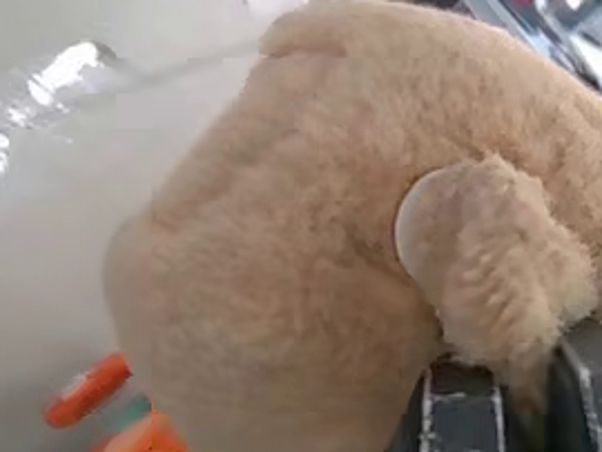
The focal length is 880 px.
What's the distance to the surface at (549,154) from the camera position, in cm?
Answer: ~10.1 cm
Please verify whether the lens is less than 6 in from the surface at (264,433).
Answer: Yes
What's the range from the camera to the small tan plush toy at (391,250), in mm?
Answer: ~101 mm
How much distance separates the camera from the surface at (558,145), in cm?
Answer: ~10.1 cm
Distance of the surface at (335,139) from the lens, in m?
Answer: ~0.108 m
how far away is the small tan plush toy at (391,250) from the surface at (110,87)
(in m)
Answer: ~0.371 m
